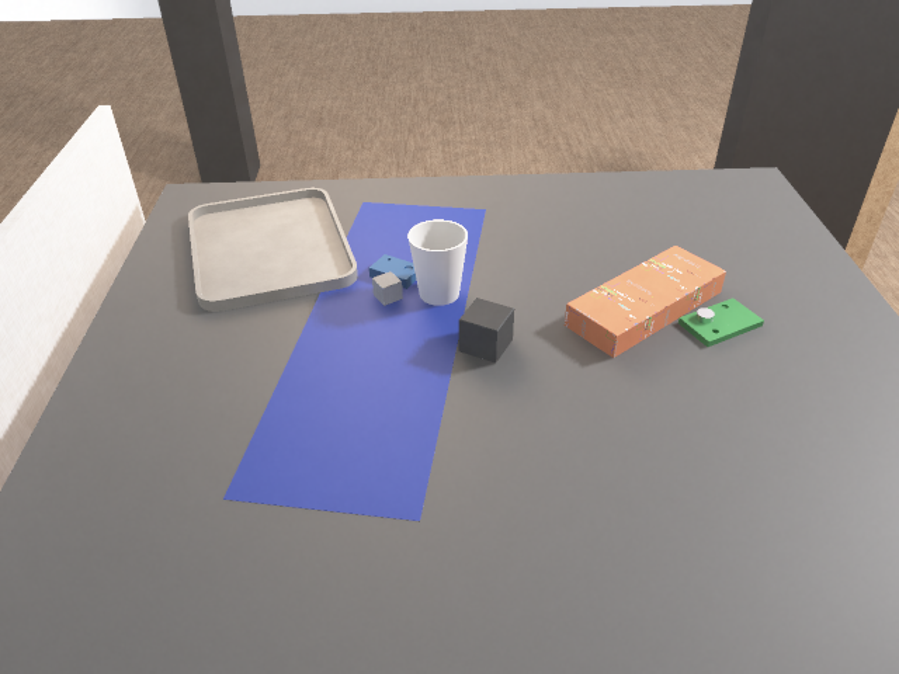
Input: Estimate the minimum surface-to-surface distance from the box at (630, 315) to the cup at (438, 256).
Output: Approximately 162 millimetres.
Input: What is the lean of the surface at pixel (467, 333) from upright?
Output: Approximately 0 deg.
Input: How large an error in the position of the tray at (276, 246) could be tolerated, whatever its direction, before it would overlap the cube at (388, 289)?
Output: Approximately 47 millimetres.
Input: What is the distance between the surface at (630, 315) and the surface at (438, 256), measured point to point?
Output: Approximately 277 millimetres.
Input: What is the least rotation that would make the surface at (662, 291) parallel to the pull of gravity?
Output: Approximately 90 deg.
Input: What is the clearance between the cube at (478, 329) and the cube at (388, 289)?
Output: Approximately 132 millimetres.
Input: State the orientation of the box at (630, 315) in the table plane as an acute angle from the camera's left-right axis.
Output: Approximately 39 deg.
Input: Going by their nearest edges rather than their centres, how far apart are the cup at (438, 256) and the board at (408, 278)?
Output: Approximately 18 millimetres.
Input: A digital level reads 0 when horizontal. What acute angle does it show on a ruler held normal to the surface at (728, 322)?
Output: Approximately 90 deg.
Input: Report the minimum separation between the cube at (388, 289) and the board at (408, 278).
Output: Approximately 9 millimetres.
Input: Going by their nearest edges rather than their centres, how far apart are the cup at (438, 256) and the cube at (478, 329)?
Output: Approximately 65 millimetres.
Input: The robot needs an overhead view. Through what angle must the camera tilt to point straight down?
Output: Approximately 51 deg.
